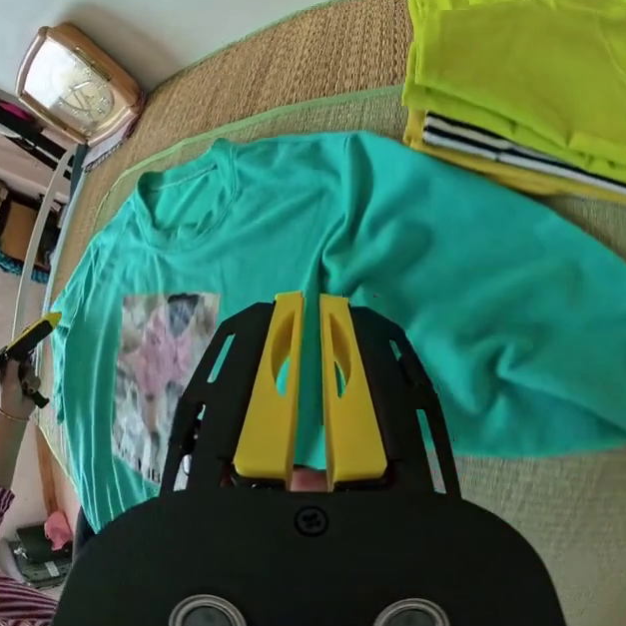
camera distance pixel x=358, y=241 minus pixel x=549, y=294:
2 inches.
camera distance pixel x=327, y=85 minus pixel x=429, y=175:
3 inches.
camera distance pixel x=102, y=237 minus pixel x=376, y=143:
9 inches.
lens-to-pixel x=255, y=67 distance:
13 inches.
pixel x=255, y=67 to pixel x=327, y=85 straight line:
7 inches.
